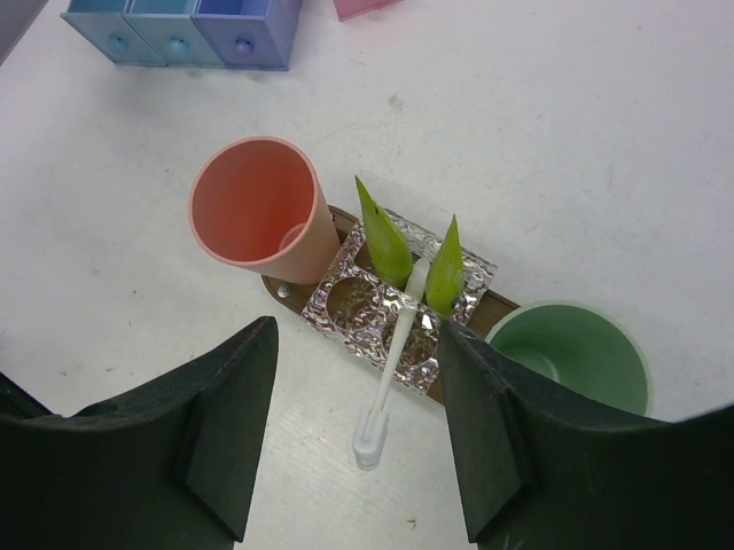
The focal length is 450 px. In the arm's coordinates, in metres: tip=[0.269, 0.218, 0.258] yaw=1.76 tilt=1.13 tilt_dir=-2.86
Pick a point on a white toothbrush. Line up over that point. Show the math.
White toothbrush: at (398, 332)
Going straight down, the gripper lands at: (400, 359)
Offset right in the image: about -0.002 m
Offset up in the image: about 0.018 m
Image right, in the arm's axes = (cos(yaw), sin(yaw)) = (cos(1.76), sin(1.76)) = (-0.188, 0.982)
Image up, in the arm's axes = (-sin(yaw), cos(yaw)) = (-0.982, -0.188)
Move = offset right * image right + offset up * image up = -0.002 * (-0.188, 0.982) + 0.018 * (-0.982, -0.188) = (-0.017, -0.005) m
Goal = tip + move = (0.269, 0.218) + (-0.017, -0.005) = (0.252, 0.213) m
Length of the move = sqrt((-0.017)^2 + (-0.005)^2) = 0.018 m
Already lined up (within 0.02 m)? 0.018 < 0.02, so yes
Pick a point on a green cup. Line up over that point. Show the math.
Green cup: at (568, 355)
Going straight down, the gripper lands at: (400, 359)
Offset right in the image: about 0.114 m
Offset up in the image: about 0.005 m
Image right, in the arm's axes = (cos(yaw), sin(yaw)) = (cos(1.76), sin(1.76)) = (-0.188, 0.982)
Image up, in the arm's axes = (-sin(yaw), cos(yaw)) = (-0.982, -0.188)
Move = offset right * image right + offset up * image up = 0.114 * (-0.188, 0.982) + 0.005 * (-0.982, -0.188) = (-0.026, 0.111) m
Goal = tip + move = (0.269, 0.218) + (-0.026, 0.111) = (0.243, 0.329) m
Length of the move = sqrt((-0.026)^2 + 0.111^2) = 0.114 m
Already lined up (within 0.02 m)? 0.114 >= 0.02, so no
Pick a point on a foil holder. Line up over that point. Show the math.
Foil holder: at (345, 299)
Going straight down, the gripper lands at: (400, 359)
Offset right in the image: about -0.038 m
Offset up in the image: about 0.041 m
Image right, in the arm's axes = (cos(yaw), sin(yaw)) = (cos(1.76), sin(1.76)) = (-0.188, 0.982)
Image up, in the arm's axes = (-sin(yaw), cos(yaw)) = (-0.982, -0.188)
Move = offset right * image right + offset up * image up = -0.038 * (-0.188, 0.982) + 0.041 * (-0.982, -0.188) = (-0.033, -0.045) m
Goal = tip + move = (0.269, 0.218) + (-0.033, -0.045) = (0.236, 0.173) m
Length of the move = sqrt((-0.033)^2 + (-0.045)^2) = 0.056 m
Already lined up (within 0.02 m)? 0.056 >= 0.02, so no
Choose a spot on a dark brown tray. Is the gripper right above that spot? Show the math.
Dark brown tray: at (491, 307)
Going straight down, the gripper lands at: (400, 359)
Offset right in the image: about 0.067 m
Offset up in the image: about 0.046 m
Image right, in the arm's axes = (cos(yaw), sin(yaw)) = (cos(1.76), sin(1.76)) = (-0.188, 0.982)
Image up, in the arm's axes = (-sin(yaw), cos(yaw)) = (-0.982, -0.188)
Move = offset right * image right + offset up * image up = 0.067 * (-0.188, 0.982) + 0.046 * (-0.982, -0.188) = (-0.058, 0.057) m
Goal = tip + move = (0.269, 0.218) + (-0.058, 0.057) = (0.211, 0.275) m
Length of the move = sqrt((-0.058)^2 + 0.057^2) = 0.081 m
Lined up (within 0.02 m)? 0.081 >= 0.02, so no
